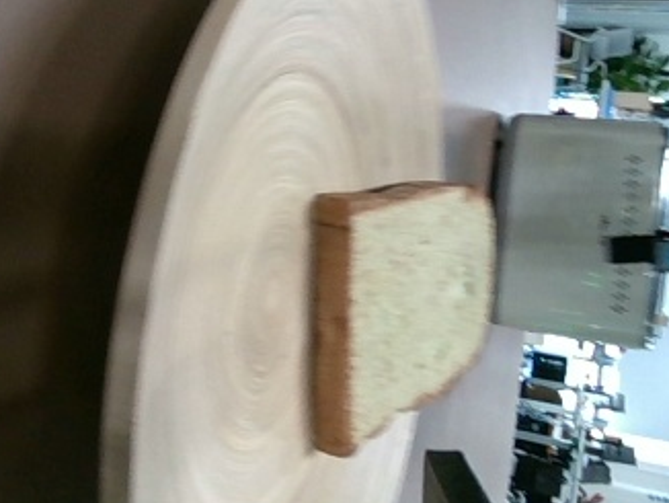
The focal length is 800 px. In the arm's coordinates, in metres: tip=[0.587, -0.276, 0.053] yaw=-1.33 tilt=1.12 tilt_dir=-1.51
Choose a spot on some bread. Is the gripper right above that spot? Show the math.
Bread: pixel (403, 251)
Spot straight below the gripper: (142, 455)
Offset right in the picture ≈ 0.217 m
Offset up in the picture ≈ -0.029 m (as if seen from straight overhead; perspective puts the point's pixel above the landing spot)
Picture right, in the arm's axes = (cos(yaw), sin(yaw)) = (cos(-1.33), sin(-1.33)) = (0.238, -0.971)
Picture up, in the arm's axes = (-sin(yaw), cos(yaw)) = (0.971, 0.238)
Move = offset right · picture right + offset up · picture up = 0.217 · (0.238, -0.971) + (-0.029) · (0.971, 0.238) = (0.023, -0.218) m
Goal = tip + move = (0.587, -0.276) + (0.023, -0.218) = (0.610, -0.494) m
Length of the move = √(0.023² + (-0.218)²) = 0.219 m
Lined up (within 0.02 m)? 0.219 ≥ 0.02, so no
